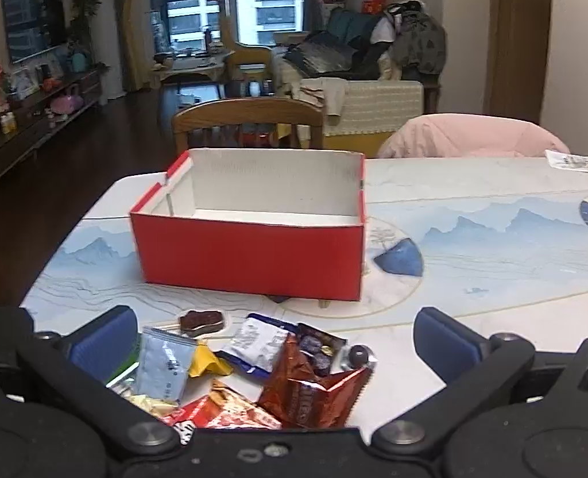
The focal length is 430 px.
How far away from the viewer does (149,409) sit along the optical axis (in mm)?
343

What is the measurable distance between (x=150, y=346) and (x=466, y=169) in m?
0.706

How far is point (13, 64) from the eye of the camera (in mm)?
2877

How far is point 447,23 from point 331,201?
1.945m

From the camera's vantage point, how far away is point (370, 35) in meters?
2.596

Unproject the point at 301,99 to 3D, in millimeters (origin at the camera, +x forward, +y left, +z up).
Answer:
(2117, -40, 715)

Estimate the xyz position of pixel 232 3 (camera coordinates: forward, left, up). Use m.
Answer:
(4.561, 0.729, 2.826)

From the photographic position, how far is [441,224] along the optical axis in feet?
2.156

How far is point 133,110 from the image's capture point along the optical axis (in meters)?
4.054

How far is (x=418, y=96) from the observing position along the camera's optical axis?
2150 mm

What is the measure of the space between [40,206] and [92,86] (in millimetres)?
2232

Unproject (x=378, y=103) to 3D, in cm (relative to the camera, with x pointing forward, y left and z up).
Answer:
(216.3, -45.4, 71.4)

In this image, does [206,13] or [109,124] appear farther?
[206,13]

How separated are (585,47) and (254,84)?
397.4cm

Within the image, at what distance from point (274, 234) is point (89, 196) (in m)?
2.360

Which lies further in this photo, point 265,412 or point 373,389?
point 373,389

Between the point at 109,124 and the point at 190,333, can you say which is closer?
the point at 190,333

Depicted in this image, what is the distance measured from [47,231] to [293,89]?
154.6 centimetres

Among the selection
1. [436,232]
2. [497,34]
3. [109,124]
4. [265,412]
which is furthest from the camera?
[109,124]

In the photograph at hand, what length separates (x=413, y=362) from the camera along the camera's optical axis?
429mm

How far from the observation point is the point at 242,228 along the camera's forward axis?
47.2cm

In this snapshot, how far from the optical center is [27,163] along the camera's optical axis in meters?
2.926

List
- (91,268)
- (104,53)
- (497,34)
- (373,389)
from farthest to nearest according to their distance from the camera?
(104,53) > (497,34) > (91,268) > (373,389)
